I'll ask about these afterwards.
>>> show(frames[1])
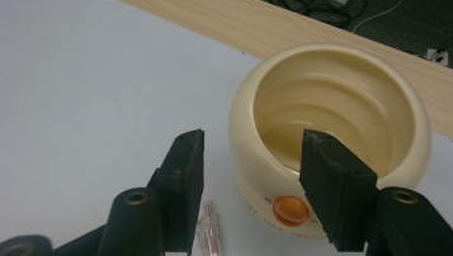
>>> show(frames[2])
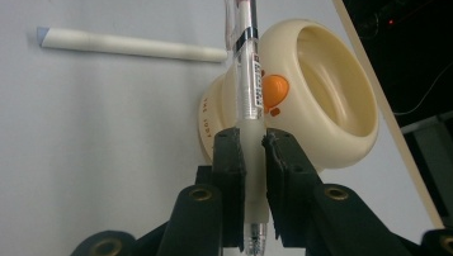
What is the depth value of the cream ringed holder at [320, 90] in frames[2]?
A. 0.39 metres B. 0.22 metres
B
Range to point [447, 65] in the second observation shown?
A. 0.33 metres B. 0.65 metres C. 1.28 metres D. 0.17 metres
C
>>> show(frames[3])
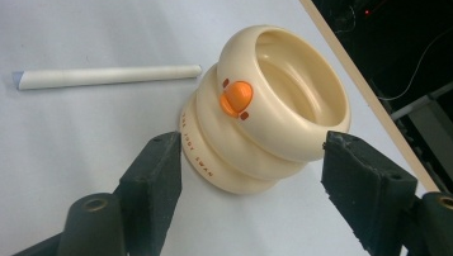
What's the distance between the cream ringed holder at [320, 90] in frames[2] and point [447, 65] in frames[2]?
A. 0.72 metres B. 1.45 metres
B
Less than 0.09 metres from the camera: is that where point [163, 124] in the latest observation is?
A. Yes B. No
B
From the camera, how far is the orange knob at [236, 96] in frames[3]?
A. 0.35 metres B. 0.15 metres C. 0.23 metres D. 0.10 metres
B
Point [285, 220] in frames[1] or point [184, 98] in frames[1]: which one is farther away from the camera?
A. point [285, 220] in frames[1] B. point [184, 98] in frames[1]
B
